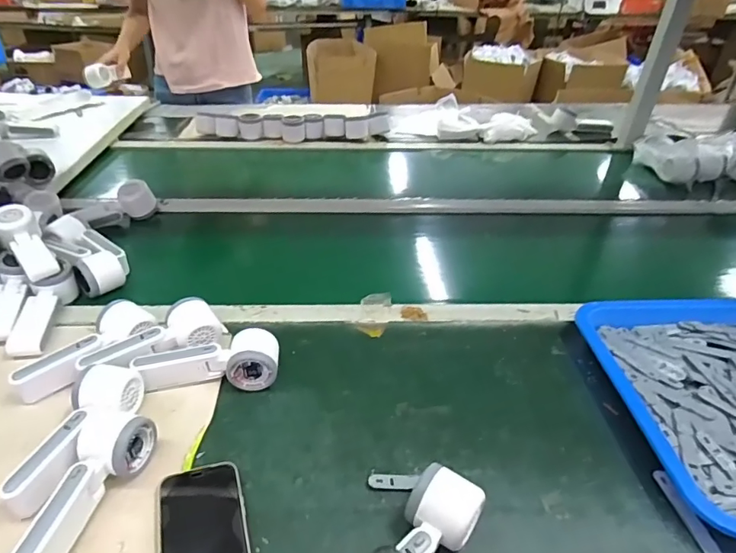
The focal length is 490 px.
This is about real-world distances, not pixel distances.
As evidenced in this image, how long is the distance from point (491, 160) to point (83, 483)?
1.257 m

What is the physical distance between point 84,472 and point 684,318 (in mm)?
755

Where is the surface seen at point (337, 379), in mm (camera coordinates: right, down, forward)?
(-38, 128, 594)

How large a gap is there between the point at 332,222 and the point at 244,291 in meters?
0.456

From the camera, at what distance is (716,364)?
0.622 metres

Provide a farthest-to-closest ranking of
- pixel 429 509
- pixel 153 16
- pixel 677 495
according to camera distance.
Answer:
pixel 153 16 > pixel 677 495 > pixel 429 509

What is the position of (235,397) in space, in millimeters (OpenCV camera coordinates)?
(-159, 145, 566)

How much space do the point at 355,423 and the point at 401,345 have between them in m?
0.145

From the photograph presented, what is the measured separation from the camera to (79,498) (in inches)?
16.45

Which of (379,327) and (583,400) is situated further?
(379,327)

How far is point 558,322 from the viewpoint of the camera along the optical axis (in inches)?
27.75

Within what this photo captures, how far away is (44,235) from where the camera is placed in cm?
78.3

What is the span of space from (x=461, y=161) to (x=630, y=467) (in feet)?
3.490

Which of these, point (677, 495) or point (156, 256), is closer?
point (677, 495)

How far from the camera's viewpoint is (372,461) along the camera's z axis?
1.651ft

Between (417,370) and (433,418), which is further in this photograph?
(417,370)

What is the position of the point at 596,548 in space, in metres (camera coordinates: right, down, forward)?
(0.207, 0.248, 0.441)

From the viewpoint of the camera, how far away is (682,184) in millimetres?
1135

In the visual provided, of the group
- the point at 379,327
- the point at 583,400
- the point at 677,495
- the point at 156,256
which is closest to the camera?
the point at 677,495

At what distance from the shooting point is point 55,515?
39.6 cm

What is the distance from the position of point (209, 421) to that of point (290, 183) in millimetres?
1335

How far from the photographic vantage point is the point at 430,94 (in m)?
2.536

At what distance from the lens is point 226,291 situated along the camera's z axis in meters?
1.983
